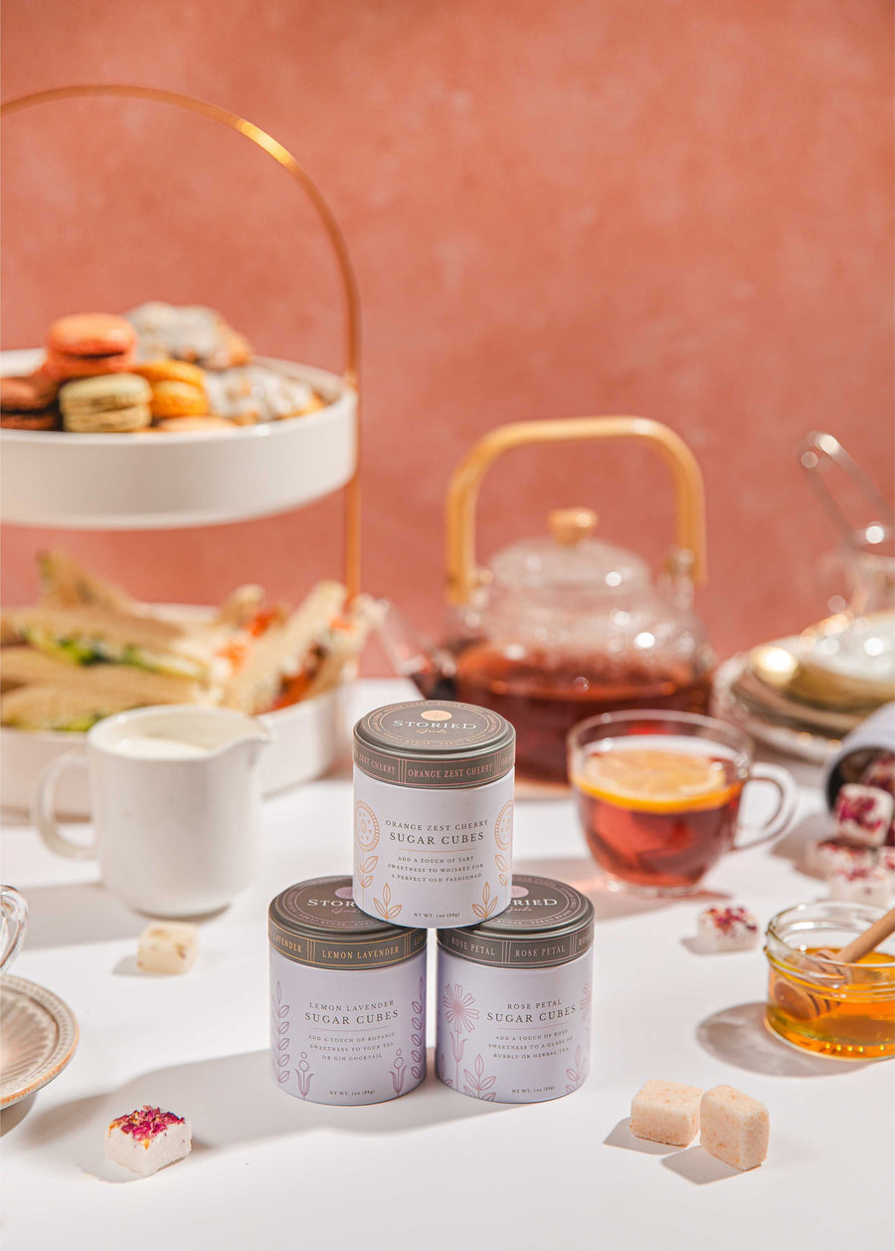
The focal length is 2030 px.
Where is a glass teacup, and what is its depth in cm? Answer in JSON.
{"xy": [667, 796], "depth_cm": 98.0}
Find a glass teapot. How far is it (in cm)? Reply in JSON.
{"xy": [564, 609], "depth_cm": 112.5}
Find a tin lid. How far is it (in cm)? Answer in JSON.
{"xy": [434, 744], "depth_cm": 80.9}
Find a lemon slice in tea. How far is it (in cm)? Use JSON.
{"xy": [656, 779], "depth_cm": 99.7}
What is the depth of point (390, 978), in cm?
81.3
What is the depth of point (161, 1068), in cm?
85.2
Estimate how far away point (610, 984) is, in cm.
92.3
